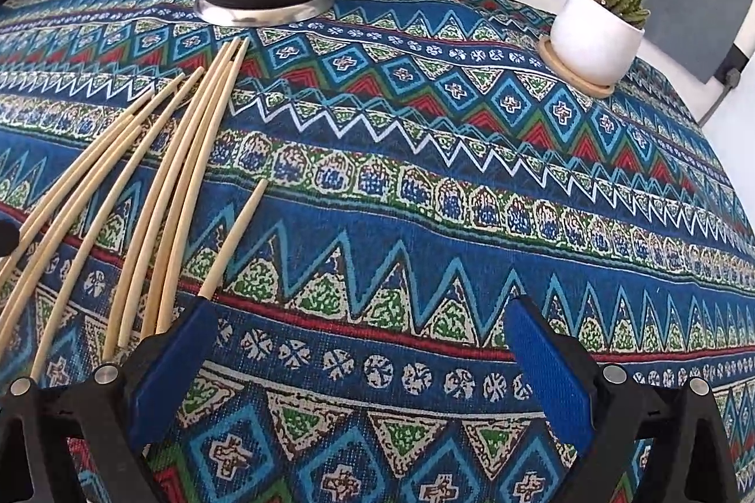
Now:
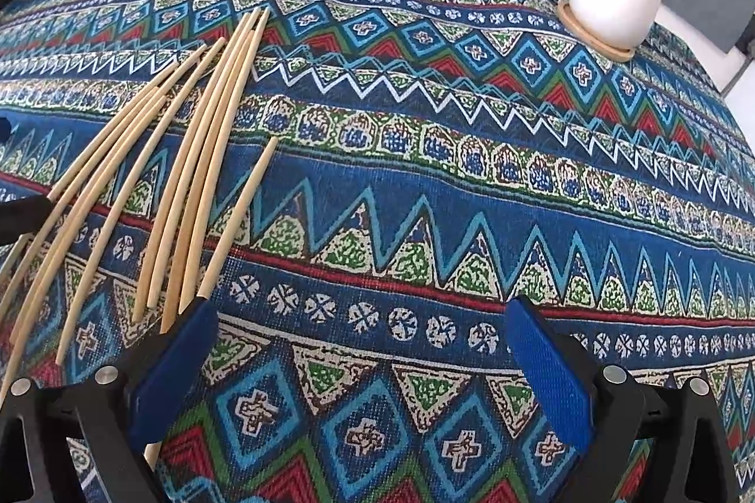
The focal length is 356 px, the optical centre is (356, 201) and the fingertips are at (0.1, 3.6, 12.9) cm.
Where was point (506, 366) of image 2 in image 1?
[483, 411]
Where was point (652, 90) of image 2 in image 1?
[631, 126]
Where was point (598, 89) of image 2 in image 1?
[578, 127]
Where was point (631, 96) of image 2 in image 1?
[610, 134]
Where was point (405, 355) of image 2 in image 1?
[381, 402]
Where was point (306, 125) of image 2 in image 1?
[282, 164]
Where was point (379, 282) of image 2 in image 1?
[355, 329]
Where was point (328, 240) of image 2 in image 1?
[302, 285]
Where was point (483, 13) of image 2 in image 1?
[464, 50]
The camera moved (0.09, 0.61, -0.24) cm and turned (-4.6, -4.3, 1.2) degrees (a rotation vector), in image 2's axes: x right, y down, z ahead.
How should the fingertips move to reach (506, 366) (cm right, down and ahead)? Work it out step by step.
Same point in image 1: (483, 411)
Lens distortion: too large to triangulate
Depth by eye ≈ 11.0 cm
Right of the camera ≈ 5.4 cm
Down from the camera ≈ 6.0 cm
From the fingertips = (right, down, depth) - fingertips = (5.4, 6.0, 11.0) - (0.1, 3.6, 12.9) = (5.3, 2.4, -1.9) cm
Would closing now pinch that exact spot? no
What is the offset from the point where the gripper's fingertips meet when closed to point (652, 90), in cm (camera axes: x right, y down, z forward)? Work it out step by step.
Same point in image 1: (631, 126)
Lens distortion: too large to triangulate
Depth by eye ≈ 17.9 cm
Right of the camera ≈ 21.3 cm
Down from the camera ≈ -8.0 cm
From the fingertips = (right, down, depth) - fingertips = (21.3, -8.0, 17.9) - (0.1, 3.6, 12.9) = (21.2, -11.6, 5.0) cm
Would closing now pinch that exact spot? no
